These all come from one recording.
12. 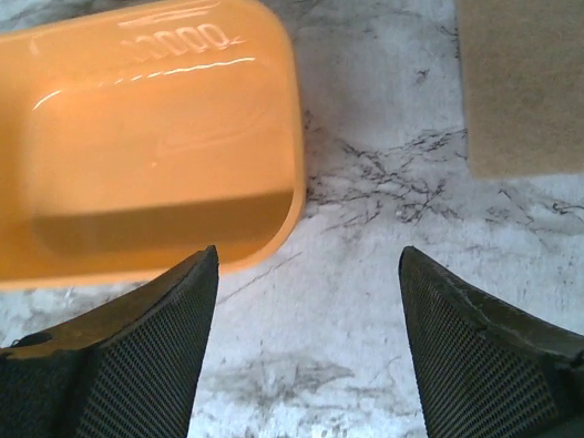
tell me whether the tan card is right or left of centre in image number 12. right
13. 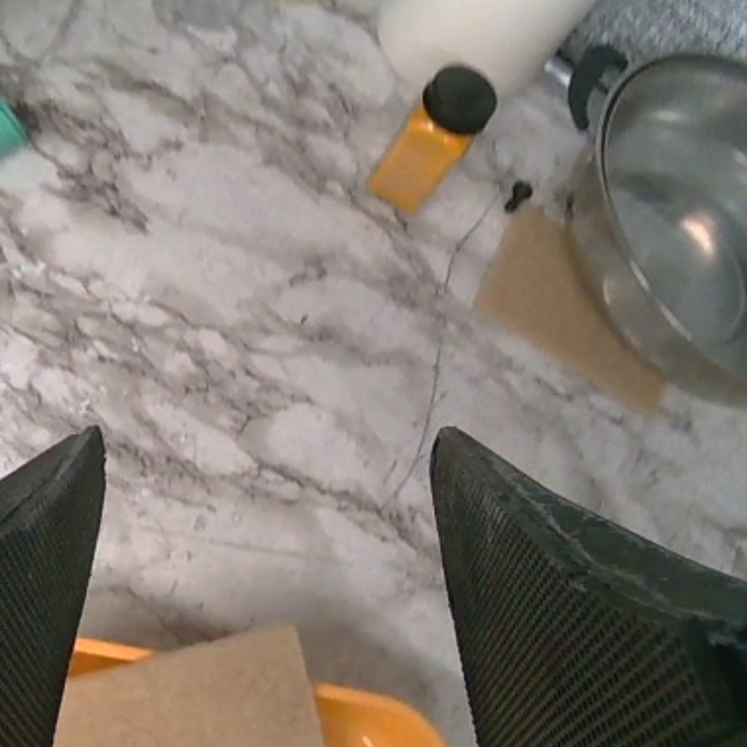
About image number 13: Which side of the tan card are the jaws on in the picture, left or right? right
